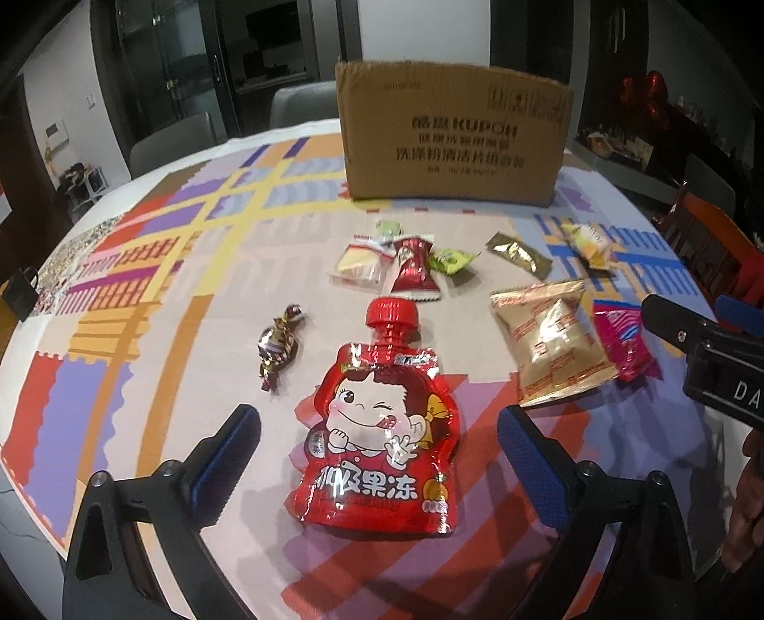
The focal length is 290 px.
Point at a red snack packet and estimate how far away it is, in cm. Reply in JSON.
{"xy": [386, 436], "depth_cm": 13.4}
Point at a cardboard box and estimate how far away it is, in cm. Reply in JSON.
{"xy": [425, 130], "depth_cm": 22.5}
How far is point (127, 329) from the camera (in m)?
0.213
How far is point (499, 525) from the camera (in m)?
0.116
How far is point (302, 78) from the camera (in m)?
2.262
